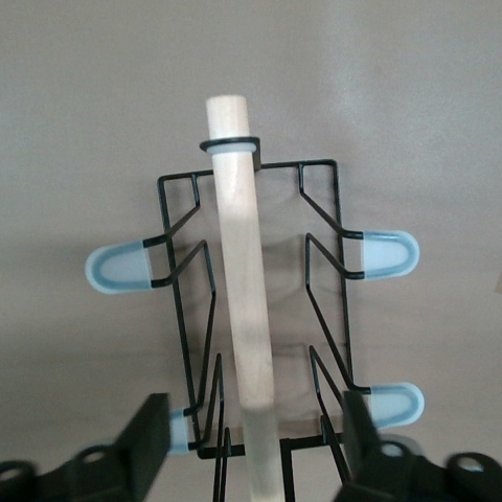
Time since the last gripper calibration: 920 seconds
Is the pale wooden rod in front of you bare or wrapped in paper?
The wooden rod is bare.
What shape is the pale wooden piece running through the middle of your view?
It is a long, straight cylinder.
tool tip to the wooden rod @ 241,272, in tool frame
(Unit: centimetres) Roughly is fine.
Left: 0 centimeters, up: 6 centimeters, back: 1 centimeter.
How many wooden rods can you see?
There is one wooden rod.
The black cup holder @ 344,303: offset from the fingertips, in the hand frame? (Unit: centimetres) Roughly is fine.
Right: 6 centimeters, up: 1 centimeter, forward: 16 centimeters.
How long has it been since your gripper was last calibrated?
It has been 920 seconds since the last gripper calibration.
